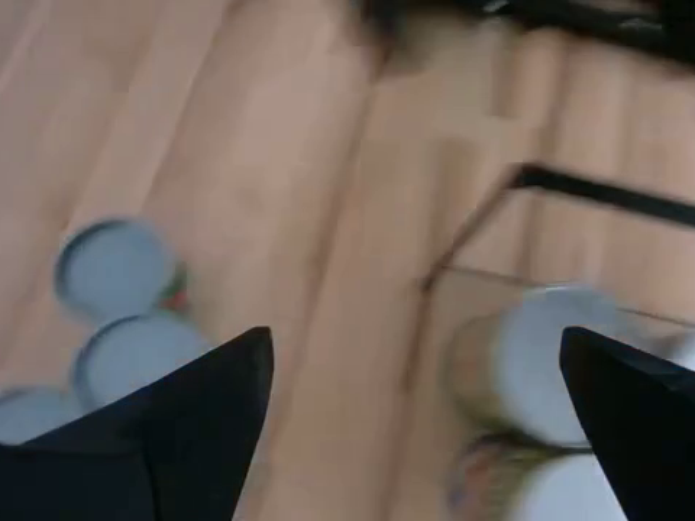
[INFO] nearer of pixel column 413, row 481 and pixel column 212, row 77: pixel column 413, row 481
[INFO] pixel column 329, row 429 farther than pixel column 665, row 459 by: 24.4 centimeters
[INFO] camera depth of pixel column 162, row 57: 38.7 centimeters
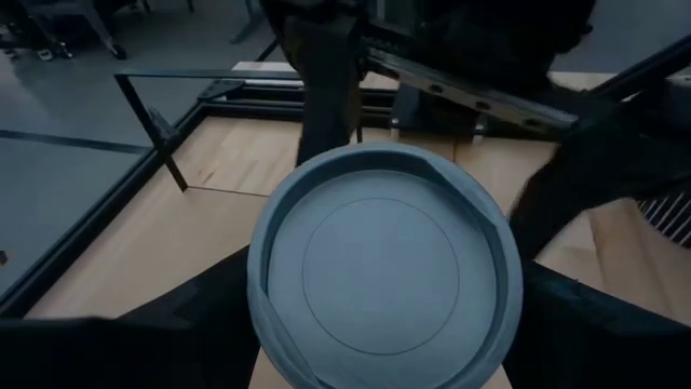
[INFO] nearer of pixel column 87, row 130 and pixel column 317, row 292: pixel column 317, row 292
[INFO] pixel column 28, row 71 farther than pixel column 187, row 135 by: 266.9 centimeters
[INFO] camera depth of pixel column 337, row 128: 14.4 centimeters
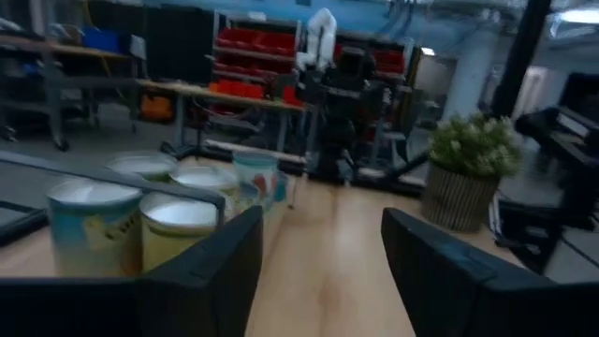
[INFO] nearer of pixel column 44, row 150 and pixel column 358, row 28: pixel column 44, row 150
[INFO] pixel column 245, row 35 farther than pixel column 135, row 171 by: 394.8 centimeters
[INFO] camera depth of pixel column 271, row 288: 37.6 centimeters
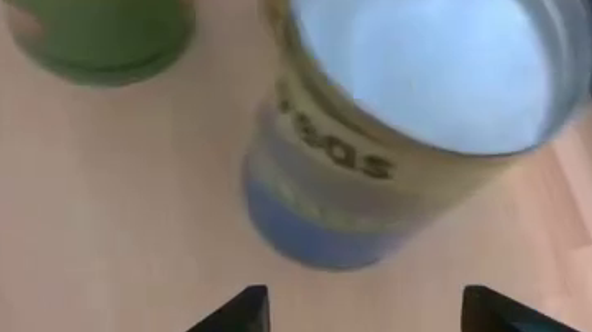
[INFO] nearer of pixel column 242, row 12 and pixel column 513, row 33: pixel column 513, row 33
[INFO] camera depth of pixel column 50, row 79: 24.1 centimeters
